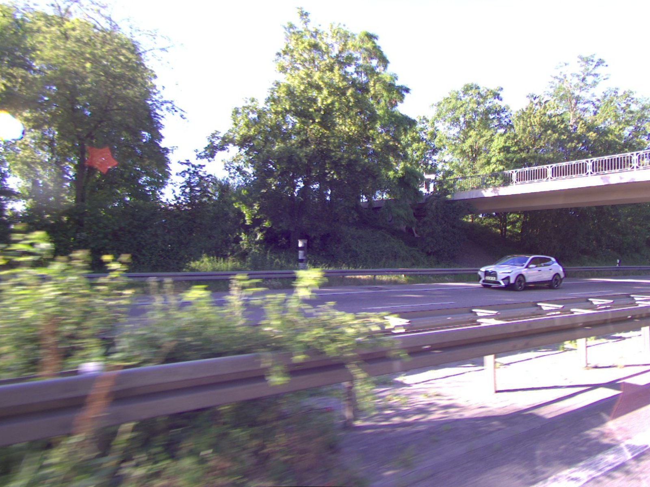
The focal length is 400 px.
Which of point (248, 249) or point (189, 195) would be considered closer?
point (189, 195)

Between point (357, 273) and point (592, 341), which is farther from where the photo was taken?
point (357, 273)

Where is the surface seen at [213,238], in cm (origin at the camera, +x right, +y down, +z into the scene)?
(-666, -29, 2342)

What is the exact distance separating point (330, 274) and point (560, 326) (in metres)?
15.0

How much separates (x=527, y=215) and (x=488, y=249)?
421 cm

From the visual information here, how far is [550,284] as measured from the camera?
69.2 ft

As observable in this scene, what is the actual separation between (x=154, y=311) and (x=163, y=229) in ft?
51.3

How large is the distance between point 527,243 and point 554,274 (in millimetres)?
15872

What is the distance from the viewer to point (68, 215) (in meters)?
16.1

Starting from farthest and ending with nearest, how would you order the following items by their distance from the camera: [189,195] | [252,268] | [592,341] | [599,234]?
1. [599,234]
2. [189,195]
3. [252,268]
4. [592,341]

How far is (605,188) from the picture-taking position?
24904 mm

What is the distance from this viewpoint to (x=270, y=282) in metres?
17.5

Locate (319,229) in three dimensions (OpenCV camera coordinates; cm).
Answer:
(-38, -84, 2399)

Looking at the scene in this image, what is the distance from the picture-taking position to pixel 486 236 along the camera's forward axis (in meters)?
37.6

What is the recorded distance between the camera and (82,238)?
1633 cm

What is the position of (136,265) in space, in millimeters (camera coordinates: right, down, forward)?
(-8025, 888, 16697)

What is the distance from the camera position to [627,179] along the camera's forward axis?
75.3 feet

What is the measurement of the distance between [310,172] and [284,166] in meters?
1.30

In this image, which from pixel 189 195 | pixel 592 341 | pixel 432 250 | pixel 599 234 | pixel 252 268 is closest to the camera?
pixel 592 341

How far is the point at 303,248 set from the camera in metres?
20.5

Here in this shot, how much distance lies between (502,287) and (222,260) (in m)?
14.0

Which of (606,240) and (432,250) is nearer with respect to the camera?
(432,250)

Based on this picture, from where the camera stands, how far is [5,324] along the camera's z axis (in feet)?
27.4
